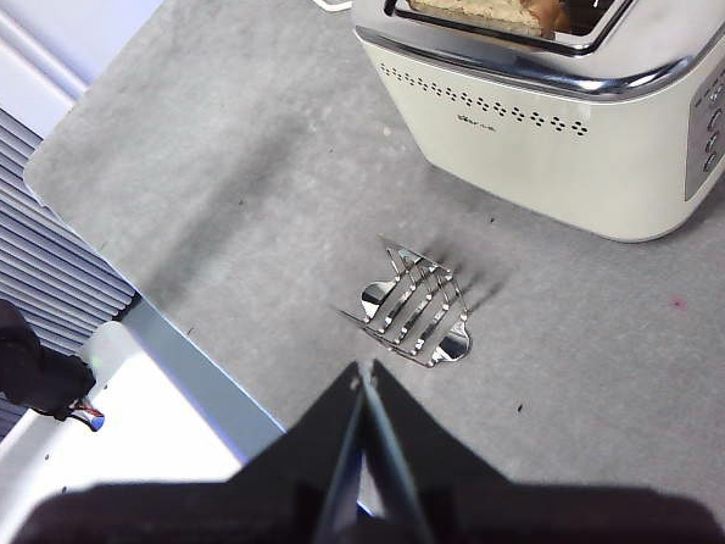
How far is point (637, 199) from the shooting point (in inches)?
14.13

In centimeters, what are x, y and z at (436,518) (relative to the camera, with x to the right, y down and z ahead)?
(0.9, 2.9, 6.5)

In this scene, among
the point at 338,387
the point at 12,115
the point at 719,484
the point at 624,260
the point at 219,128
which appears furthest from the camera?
the point at 12,115

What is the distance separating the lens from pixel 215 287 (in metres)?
0.597

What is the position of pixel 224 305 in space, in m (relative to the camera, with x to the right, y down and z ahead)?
(-0.145, 0.035, 0.579)

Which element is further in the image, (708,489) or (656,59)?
(708,489)

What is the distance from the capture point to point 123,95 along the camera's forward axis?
34.00 inches

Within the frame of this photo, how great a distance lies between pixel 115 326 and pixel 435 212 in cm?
39.9

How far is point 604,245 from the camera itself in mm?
432

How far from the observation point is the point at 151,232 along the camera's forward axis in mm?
685

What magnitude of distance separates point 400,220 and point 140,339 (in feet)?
1.060

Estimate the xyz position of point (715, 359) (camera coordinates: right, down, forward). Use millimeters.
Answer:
(235, 58, 366)

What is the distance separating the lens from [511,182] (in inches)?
16.95

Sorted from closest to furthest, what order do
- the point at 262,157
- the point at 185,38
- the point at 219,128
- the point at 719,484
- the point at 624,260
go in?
the point at 719,484 < the point at 624,260 < the point at 262,157 < the point at 219,128 < the point at 185,38

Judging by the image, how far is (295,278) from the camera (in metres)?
0.555

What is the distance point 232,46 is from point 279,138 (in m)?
0.229

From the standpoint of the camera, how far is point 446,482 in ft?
0.258

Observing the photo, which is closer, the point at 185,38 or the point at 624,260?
the point at 624,260

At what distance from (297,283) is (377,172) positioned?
0.464ft

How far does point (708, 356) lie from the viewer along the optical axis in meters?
0.368

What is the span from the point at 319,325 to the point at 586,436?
0.246m

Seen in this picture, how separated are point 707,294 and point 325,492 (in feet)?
1.295
